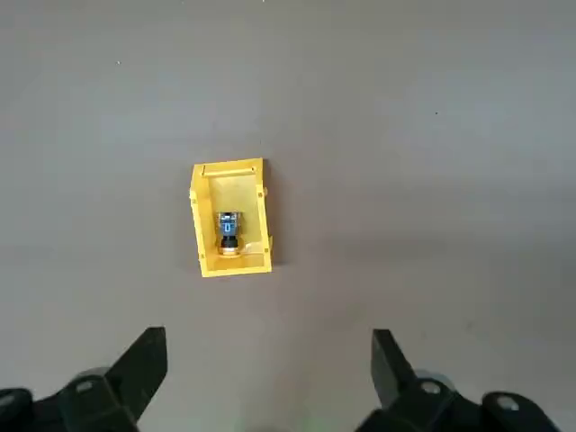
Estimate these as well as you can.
Please determine how far apart the spot at column 479, row 120 and the spot at column 63, row 58 are. Report lengths in cm. Answer in a sentence. Answer: The spot at column 479, row 120 and the spot at column 63, row 58 are 70.0 cm apart.
Give me the depth of the spot at column 449, row 193. Report lengths in cm. Answer in a sentence. Answer: The spot at column 449, row 193 appears at a camera distance of 60.7 cm.
How far off is the spot at column 63, row 58 from whoever took this picture? Report lengths in cm. Answer in a sentence. Answer: Looking through the camera, the spot at column 63, row 58 is about 57.2 cm away.
From the camera, how far is the spot at column 344, row 89? Report lengths in cm. Answer in a sentence. Answer: From where the picture was taken, the spot at column 344, row 89 is about 57.6 cm away.
From the spot at column 344, row 89, how far is the spot at column 180, row 226? Report lengths in cm. Answer in a sentence. Answer: The distance of the spot at column 344, row 89 from the spot at column 180, row 226 is about 36.8 cm.
Let me know the depth of the spot at column 180, row 226. Report lengths in cm. Answer in a sentence. Answer: Seen from the camera, the spot at column 180, row 226 lies at a depth of 62.4 cm.
Are the camera and the spot at column 193, row 103 separated by more than 75 cm? (Y/N) Answer: N
